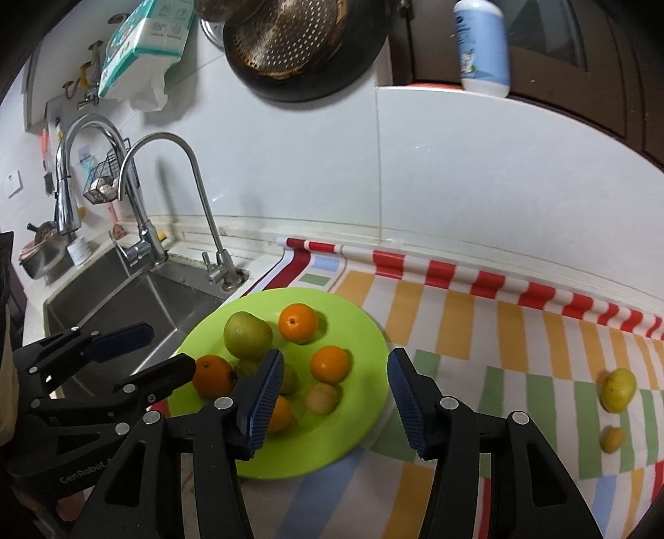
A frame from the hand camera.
Query: Along the camera's depth axis, is the small orange fruit at (298,321) farther or closer than the lime-green plate at (314,440)?
Result: farther
Query: Is the small orange fruit at (298,321) too wide to fit between the fingers when they open to 4 inches?
Result: no
Query: For the lime-green plate at (314,440) to reach the small orange fruit at (298,321), which vertical direction in the image does it need to move?
Result: up
